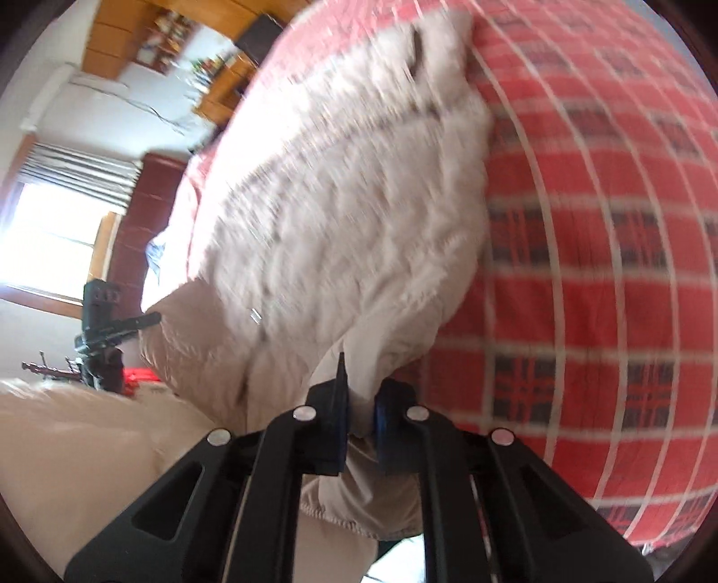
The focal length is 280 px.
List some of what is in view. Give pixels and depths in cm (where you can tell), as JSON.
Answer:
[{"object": "bright window", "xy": [49, 242]}, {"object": "plaid bedsheet", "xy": [605, 269]}, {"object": "dark red headboard", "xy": [143, 211], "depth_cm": 188.4}]

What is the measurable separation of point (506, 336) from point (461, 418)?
61mm

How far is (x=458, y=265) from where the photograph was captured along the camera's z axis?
0.465 ft

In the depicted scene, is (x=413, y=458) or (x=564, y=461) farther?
(x=564, y=461)

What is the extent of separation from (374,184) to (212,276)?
0.271 meters

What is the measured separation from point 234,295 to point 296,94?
325 mm

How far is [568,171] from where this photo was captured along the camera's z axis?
0.143 m

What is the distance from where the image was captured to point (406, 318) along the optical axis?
128 mm

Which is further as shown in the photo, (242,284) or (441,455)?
(242,284)

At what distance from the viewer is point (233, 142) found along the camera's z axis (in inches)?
20.00

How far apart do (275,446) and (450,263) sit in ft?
0.400

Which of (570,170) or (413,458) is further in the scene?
(570,170)

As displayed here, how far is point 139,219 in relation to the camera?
1.860 m

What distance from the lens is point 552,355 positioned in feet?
0.451

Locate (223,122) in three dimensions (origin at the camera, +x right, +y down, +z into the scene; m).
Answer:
(-1.520, -1.929, 2.380)

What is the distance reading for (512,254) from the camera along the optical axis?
0.540 feet

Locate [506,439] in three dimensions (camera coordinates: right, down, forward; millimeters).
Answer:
(47, 46, 68)

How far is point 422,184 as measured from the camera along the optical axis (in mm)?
177
